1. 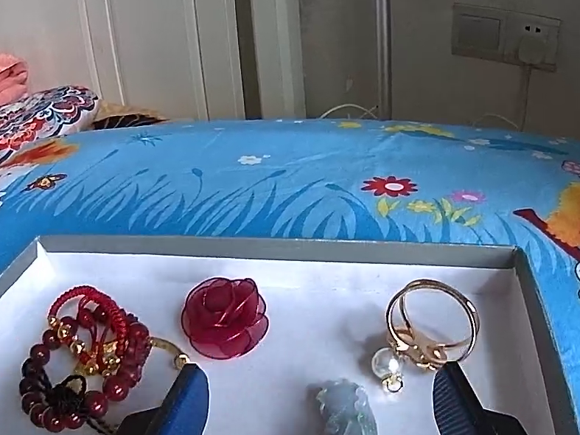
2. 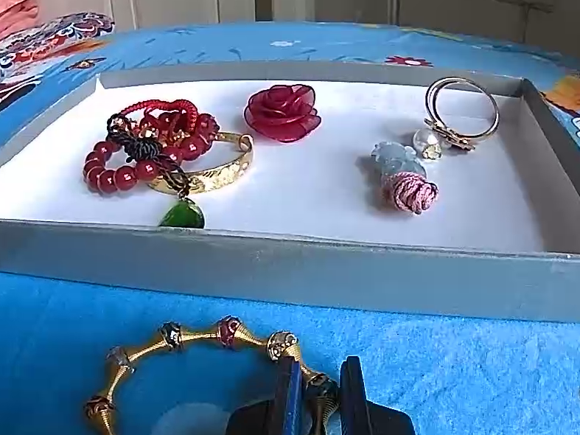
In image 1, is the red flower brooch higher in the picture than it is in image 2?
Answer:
no
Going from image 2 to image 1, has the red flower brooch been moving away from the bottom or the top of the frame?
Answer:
the top
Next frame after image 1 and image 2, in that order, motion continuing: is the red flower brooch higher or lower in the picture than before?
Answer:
higher
